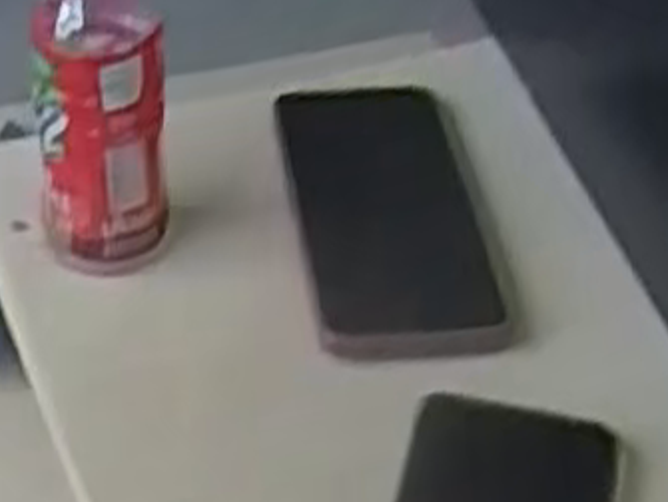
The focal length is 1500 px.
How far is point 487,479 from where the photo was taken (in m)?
0.554

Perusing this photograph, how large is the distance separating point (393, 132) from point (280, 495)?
0.872 feet

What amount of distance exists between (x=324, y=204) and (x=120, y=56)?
248 millimetres

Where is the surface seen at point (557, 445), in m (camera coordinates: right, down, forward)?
(0.083, 0.073, 0.564)

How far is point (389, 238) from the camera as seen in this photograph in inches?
32.46

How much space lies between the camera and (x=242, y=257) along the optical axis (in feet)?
2.100

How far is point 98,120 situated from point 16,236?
9.0 centimetres

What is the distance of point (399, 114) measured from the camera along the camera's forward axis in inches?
29.31

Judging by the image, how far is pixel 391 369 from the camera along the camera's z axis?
1.900ft

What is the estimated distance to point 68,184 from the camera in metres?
0.588

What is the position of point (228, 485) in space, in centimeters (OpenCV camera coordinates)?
(-3.9, 8.6, 54.5)

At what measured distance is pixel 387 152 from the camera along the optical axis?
0.764 m

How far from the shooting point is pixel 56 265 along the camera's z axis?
622 mm

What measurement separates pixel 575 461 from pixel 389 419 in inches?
2.75

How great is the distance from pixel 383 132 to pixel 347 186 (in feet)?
0.148

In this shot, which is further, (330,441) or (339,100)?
(339,100)

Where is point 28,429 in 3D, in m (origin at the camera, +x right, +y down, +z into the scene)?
(-0.277, 0.161, 1.336)

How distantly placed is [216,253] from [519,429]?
15.9 centimetres

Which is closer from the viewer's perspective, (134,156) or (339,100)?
(134,156)

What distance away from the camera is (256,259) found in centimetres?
63.3
